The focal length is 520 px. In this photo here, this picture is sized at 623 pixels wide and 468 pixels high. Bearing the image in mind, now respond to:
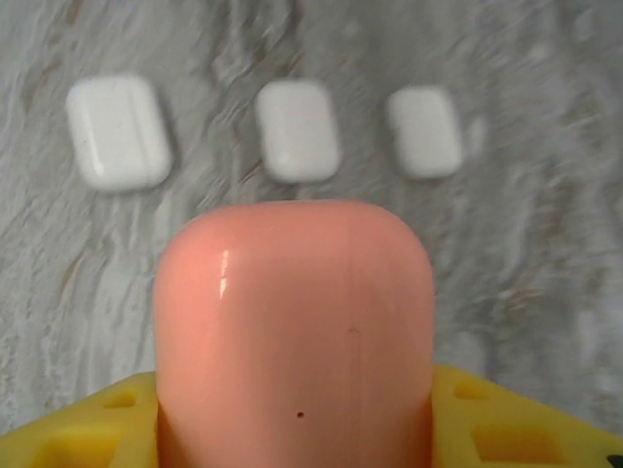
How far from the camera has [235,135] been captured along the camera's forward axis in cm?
28.8

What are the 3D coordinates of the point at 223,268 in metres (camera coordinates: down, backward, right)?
(0.005, -0.072, -0.012)

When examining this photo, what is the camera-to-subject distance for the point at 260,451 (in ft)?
0.237

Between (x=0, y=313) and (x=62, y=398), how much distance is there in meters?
0.047

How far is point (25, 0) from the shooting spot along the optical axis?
0.834ft

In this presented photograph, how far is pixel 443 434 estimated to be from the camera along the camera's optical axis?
0.072 metres

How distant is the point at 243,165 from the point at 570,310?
0.247 m

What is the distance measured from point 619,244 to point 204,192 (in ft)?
1.040

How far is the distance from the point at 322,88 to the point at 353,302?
9.60 inches

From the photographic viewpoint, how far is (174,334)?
2.92 inches

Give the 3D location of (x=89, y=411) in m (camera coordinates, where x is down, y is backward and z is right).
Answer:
(0.026, -0.076, -0.033)

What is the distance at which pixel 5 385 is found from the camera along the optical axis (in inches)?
8.63

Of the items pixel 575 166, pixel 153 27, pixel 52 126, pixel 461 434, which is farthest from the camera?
pixel 575 166

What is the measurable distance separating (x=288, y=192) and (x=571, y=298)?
0.217 meters

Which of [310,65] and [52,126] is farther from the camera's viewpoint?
[310,65]

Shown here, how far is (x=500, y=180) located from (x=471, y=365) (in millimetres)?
128

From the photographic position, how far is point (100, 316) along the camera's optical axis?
24.1 cm

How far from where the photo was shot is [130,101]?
0.248 m

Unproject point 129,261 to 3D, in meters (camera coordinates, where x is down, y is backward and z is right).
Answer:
(0.014, -0.251, -0.090)

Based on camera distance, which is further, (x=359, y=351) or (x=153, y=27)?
(x=153, y=27)

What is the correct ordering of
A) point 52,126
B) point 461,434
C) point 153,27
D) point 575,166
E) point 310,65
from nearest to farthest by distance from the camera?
point 461,434 → point 52,126 → point 153,27 → point 310,65 → point 575,166

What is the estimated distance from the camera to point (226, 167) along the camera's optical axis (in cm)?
28.2
